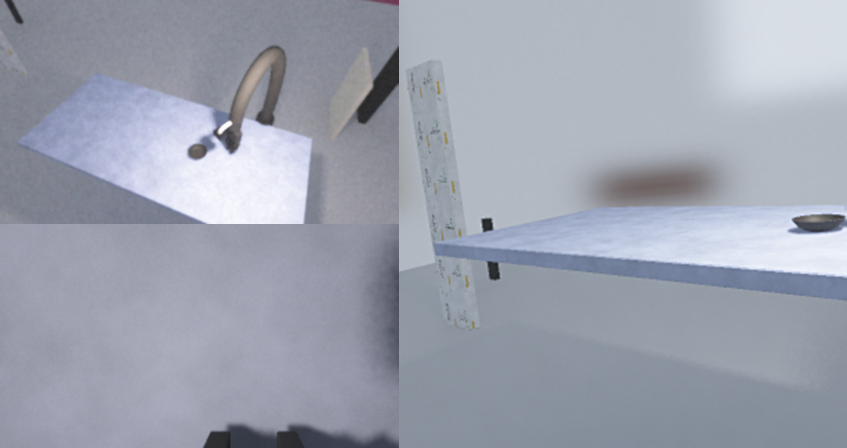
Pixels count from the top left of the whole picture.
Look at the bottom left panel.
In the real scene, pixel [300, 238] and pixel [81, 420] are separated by 4.8 in, point to point.
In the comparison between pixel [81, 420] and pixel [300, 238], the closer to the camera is pixel [300, 238].
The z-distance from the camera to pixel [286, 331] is 6.0 in.
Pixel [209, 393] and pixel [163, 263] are 2.2 in apart.
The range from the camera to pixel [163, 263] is 6.3 in.
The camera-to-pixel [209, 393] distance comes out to 6.4 in.
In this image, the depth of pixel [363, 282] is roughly 5.7 in.
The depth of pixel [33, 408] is 7.0 in.
